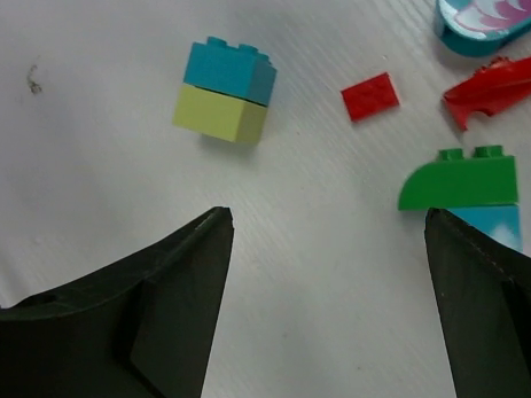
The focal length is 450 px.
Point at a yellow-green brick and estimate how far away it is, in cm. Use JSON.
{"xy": [209, 112], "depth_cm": 19.9}
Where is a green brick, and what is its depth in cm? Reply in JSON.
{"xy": [482, 179], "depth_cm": 17.8}
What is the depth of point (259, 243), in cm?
22.8
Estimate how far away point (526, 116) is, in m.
0.20
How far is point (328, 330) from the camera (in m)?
0.22
